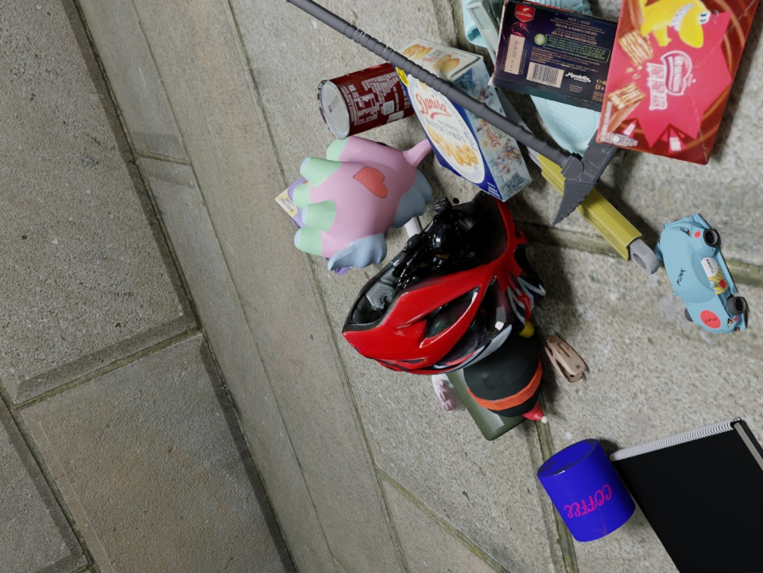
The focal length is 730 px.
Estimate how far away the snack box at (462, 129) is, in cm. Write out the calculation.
Opposite edges: (429, 41), (502, 201)
True size ≈ 18.1 cm
Size in the image = √((502 - 429)² + (201 - 41)²) = 176 px
Distance from the camera = focal length · true size / size in the image = 730 · 18.1 / 176 = 75.1 cm
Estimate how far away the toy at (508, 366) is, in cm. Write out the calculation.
Opposite edges: (530, 322), (530, 419)
True size ≈ 11.9 cm
Size in the image = 419 - 322 = 97 px
Distance from the camera = focal length · true size / size in the image = 730 · 11.9 / 97 = 89.6 cm
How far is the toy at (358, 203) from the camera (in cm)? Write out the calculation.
Opposite edges: (284, 193), (432, 193)
True size ≈ 17.6 cm
Size in the image = 432 - 284 = 148 px
Distance from the camera = focal length · true size / size in the image = 730 · 17.6 / 148 = 86.8 cm
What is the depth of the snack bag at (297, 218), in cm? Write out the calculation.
Opposite edges: (286, 188), (350, 267)
True size ≈ 16.2 cm
Size in the image = √((350 - 286)² + (267 - 188)²) = 102 px
Distance from the camera = focal length · true size / size in the image = 730 · 16.2 / 102 = 115.9 cm
